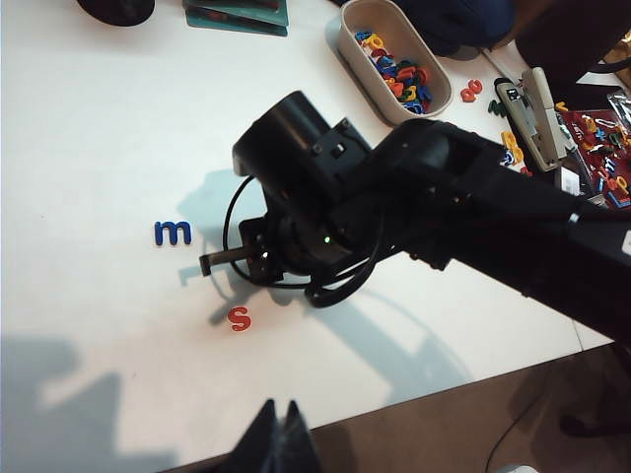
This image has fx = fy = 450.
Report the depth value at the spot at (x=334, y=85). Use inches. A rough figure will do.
roughly 24 in
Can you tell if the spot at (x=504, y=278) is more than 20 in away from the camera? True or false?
false
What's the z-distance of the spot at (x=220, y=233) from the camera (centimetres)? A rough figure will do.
roughly 47 cm
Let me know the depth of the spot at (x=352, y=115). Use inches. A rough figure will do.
roughly 24 in
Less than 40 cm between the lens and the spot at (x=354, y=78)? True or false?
false
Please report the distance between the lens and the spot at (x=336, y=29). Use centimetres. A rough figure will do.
roughly 64 cm
